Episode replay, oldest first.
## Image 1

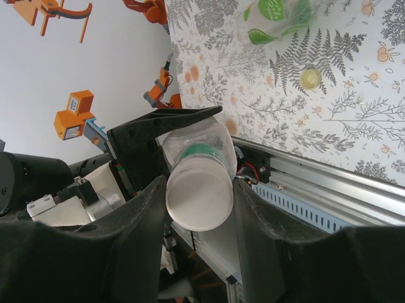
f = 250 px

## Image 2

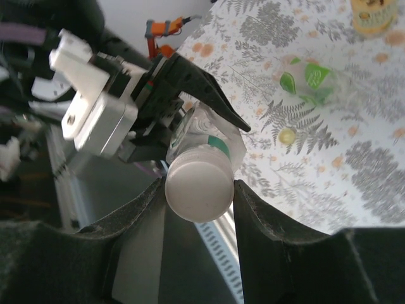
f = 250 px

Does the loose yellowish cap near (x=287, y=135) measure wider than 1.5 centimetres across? Yes
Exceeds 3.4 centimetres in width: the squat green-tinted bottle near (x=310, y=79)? Yes
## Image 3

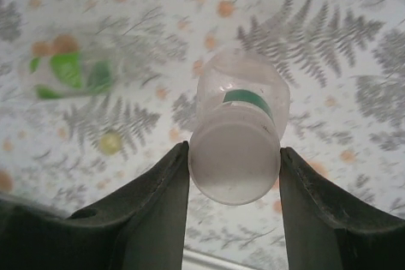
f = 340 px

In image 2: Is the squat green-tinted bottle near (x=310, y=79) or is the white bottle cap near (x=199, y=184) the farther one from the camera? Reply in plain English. The farther one is the squat green-tinted bottle.
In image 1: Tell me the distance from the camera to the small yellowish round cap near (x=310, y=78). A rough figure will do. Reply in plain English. Estimated at 38 centimetres.
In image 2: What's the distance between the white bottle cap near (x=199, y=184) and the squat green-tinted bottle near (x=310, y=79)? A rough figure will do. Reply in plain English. Straight line: 37 centimetres.
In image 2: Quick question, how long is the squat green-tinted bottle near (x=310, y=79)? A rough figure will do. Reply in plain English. Best guess, 14 centimetres.
